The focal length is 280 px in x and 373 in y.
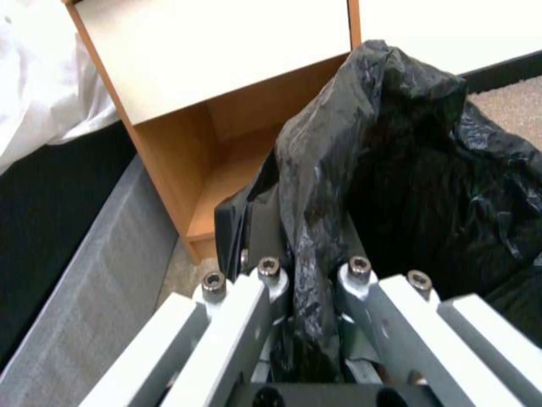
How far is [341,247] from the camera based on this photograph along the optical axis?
101mm

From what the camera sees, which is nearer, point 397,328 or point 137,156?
point 397,328

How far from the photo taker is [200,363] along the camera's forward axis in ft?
0.209

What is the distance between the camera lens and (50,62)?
1.395ft

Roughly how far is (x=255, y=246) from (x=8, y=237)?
401 millimetres

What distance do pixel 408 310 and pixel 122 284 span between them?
1.716 feet

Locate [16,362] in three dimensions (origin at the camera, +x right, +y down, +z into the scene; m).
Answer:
(-0.303, 0.145, 0.325)

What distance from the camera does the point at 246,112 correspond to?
0.776 m

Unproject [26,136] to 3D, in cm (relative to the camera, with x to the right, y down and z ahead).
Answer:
(-31.8, -6.3, 35.5)

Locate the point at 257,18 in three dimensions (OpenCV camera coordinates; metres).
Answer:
(-0.017, -0.186, 0.370)

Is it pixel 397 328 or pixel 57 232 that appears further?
pixel 57 232

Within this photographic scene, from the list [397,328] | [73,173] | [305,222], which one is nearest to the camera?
[397,328]

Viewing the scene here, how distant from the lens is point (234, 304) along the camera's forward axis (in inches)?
3.11

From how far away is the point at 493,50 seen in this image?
26.39 inches

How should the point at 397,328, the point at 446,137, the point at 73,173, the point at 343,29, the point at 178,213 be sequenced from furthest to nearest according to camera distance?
the point at 178,213, the point at 73,173, the point at 343,29, the point at 446,137, the point at 397,328

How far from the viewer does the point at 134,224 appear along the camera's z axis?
0.543 meters

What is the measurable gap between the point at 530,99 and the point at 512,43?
11.1 cm

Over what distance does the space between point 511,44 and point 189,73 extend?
0.761 meters

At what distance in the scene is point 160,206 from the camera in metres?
0.626

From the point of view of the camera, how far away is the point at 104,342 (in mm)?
432

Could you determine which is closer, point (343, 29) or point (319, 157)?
point (319, 157)

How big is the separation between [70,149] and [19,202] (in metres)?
0.113

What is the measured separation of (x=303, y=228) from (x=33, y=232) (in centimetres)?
43.4
